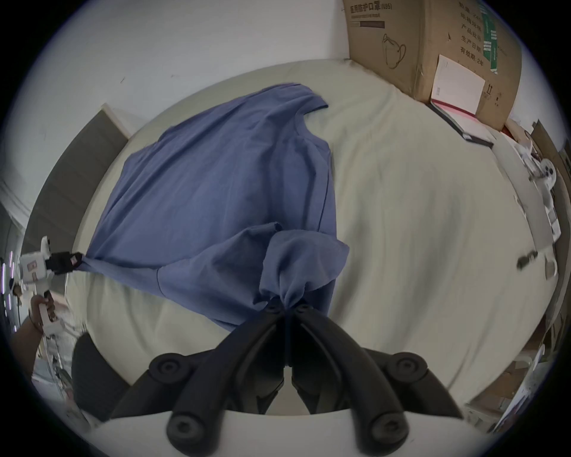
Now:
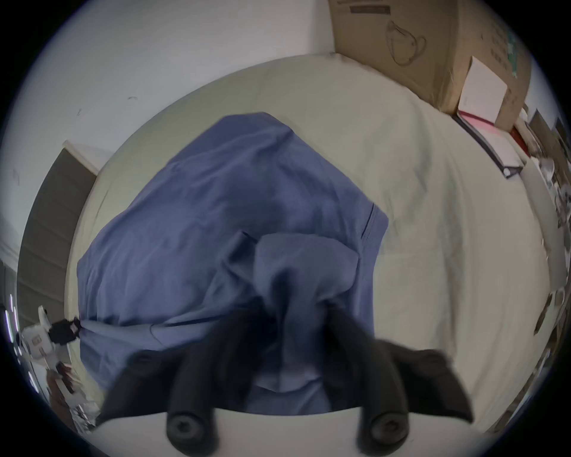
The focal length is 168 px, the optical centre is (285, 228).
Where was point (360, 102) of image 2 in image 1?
[348, 90]
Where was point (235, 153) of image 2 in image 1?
[265, 107]
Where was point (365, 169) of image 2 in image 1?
[335, 115]
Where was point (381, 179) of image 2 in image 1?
[343, 119]
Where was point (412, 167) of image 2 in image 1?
[366, 116]
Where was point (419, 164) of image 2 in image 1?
[372, 116]
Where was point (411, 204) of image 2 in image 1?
[358, 128]
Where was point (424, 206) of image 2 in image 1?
[367, 129]
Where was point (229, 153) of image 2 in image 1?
[261, 107]
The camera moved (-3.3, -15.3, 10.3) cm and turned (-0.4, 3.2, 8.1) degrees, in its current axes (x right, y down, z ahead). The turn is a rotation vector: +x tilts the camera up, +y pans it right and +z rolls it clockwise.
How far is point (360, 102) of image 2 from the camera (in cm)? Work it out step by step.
Match in image 1: (348, 90)
Lens distortion: too large to triangulate
Depth ≈ 20.3 cm
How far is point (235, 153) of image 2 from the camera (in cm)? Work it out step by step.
Match in image 1: (265, 107)
Lens distortion: too large to triangulate
Depth ≈ 17.9 cm
